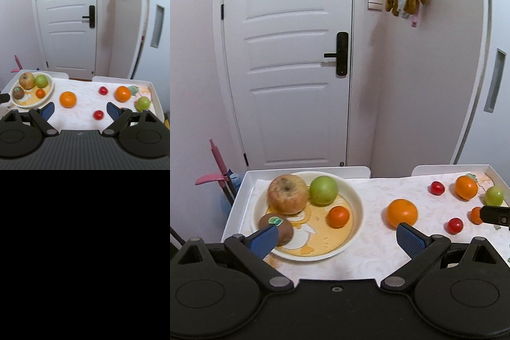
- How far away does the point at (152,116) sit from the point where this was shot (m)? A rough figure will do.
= 0.07
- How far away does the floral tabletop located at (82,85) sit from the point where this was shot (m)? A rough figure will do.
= 0.41
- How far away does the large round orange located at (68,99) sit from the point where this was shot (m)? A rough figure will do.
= 0.31
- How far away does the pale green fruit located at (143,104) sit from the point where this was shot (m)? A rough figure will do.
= 0.28
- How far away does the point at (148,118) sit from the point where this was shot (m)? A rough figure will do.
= 0.08
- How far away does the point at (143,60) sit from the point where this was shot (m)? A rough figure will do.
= 0.38
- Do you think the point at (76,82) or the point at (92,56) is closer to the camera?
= point at (76,82)
